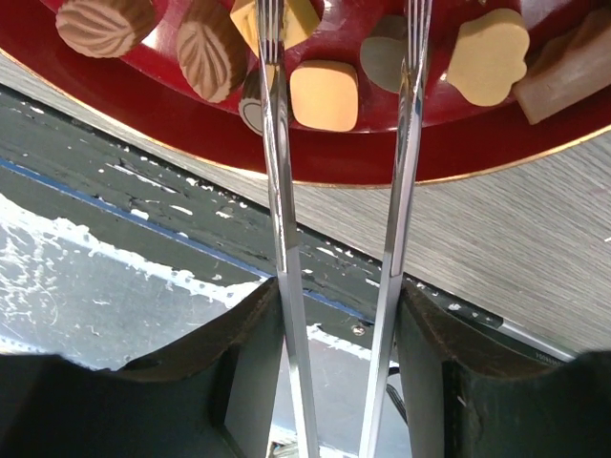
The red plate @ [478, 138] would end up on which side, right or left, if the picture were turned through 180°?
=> Left
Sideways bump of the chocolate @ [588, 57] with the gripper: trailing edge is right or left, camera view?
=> Left
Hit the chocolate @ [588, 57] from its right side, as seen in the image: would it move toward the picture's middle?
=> Yes
